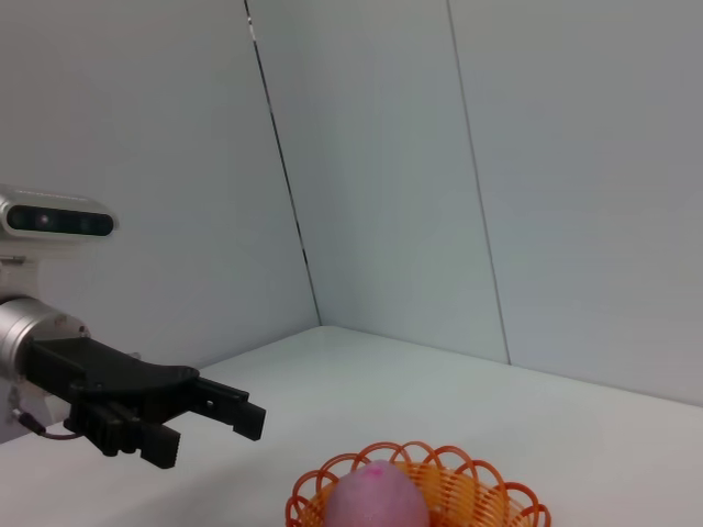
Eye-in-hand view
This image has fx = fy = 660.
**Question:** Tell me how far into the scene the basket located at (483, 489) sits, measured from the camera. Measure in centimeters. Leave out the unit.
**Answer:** 45.0

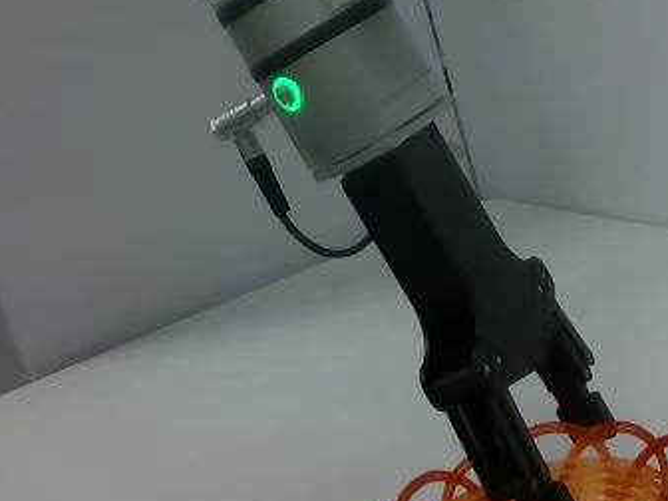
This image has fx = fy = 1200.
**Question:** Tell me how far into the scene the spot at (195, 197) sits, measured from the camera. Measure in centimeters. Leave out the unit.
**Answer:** 97.0

